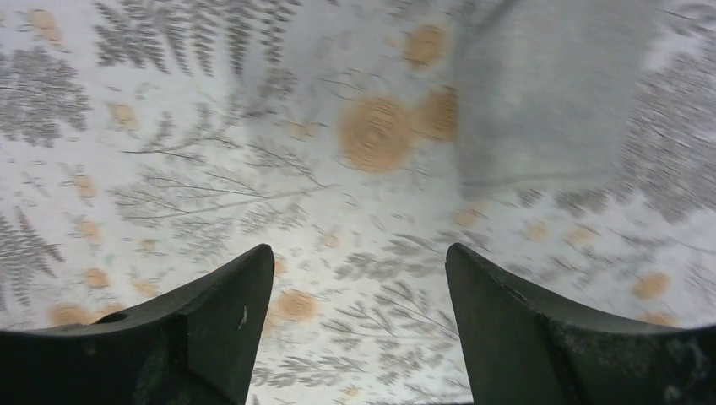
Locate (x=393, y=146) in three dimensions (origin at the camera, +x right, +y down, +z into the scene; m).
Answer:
(0.019, -0.036, 0.218)

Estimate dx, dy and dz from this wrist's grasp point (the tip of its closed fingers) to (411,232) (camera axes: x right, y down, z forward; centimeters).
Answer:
(3.4, -0.1, 9.2)

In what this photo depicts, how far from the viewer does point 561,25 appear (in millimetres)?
185

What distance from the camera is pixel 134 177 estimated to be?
0.778 ft

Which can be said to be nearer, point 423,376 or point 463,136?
point 463,136

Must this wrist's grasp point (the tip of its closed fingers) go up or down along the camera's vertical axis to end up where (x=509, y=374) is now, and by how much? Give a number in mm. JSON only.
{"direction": "down", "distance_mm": 22}

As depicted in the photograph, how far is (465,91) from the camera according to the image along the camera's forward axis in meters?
0.202

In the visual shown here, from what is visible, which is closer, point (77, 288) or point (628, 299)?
point (628, 299)

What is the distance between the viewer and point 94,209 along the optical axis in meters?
0.249

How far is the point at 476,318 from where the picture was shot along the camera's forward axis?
0.368 ft

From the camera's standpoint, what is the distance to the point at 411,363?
0.290 meters

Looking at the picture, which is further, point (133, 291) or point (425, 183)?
point (133, 291)

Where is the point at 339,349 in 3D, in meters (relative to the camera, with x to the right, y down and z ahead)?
(-0.017, 0.114, 0.289)

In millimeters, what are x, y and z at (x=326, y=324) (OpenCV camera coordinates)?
(-27, 90, 279)

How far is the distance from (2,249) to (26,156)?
0.087 m

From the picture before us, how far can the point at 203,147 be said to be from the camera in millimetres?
225

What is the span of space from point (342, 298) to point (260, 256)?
145mm

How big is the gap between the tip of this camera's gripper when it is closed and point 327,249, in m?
0.104

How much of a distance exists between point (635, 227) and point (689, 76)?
3.57 inches

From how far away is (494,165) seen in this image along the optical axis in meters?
0.219

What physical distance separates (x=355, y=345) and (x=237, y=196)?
0.146m

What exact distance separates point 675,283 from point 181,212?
0.337 metres

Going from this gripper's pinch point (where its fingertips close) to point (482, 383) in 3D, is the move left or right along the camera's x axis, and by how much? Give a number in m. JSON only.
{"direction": "right", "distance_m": 0.037}

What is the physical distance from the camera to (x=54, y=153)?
234mm

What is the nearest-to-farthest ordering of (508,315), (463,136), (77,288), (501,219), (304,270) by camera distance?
(508,315), (463,136), (501,219), (304,270), (77,288)

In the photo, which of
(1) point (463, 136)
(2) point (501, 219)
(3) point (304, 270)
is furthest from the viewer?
(3) point (304, 270)
